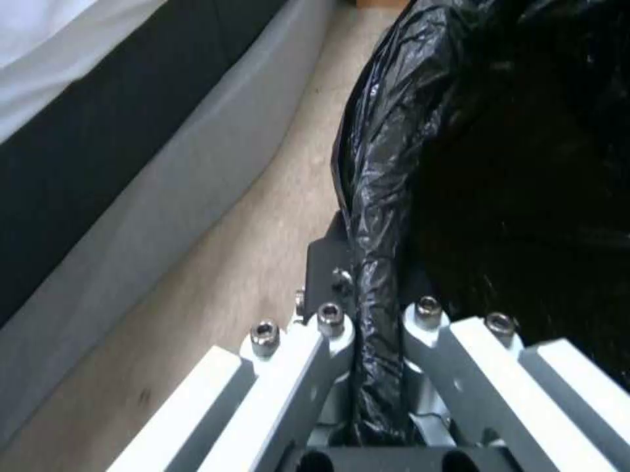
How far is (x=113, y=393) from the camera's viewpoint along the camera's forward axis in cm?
47.5

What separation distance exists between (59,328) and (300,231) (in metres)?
0.390

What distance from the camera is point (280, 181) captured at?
69.7 cm

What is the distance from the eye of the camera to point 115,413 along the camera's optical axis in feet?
1.503

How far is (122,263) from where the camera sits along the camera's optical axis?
0.511 m

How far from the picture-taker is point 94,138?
39.8cm

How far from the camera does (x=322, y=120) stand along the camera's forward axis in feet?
2.614

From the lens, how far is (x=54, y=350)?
1.508 ft

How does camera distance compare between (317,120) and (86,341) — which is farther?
(317,120)

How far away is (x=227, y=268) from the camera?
1.914 feet

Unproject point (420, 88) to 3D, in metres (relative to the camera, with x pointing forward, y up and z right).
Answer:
(0.114, 0.040, 0.038)

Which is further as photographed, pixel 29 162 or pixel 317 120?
pixel 317 120

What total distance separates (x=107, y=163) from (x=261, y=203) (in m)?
0.294

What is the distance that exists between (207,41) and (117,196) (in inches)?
9.52

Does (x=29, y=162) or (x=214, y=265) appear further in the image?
(x=214, y=265)

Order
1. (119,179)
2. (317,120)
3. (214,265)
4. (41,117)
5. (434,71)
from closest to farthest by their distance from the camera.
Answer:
(434,71), (41,117), (119,179), (214,265), (317,120)

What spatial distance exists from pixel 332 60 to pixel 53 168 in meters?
0.766

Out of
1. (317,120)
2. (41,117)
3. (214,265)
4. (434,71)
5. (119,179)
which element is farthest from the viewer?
(317,120)

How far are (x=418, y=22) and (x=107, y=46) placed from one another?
38.9 centimetres

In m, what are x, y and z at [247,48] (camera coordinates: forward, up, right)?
(0.638, 0.285, -0.133)

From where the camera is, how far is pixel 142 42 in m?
0.424

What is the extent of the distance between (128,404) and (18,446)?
15.4cm

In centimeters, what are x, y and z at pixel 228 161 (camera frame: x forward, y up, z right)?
(62.5, 11.3, -16.8)
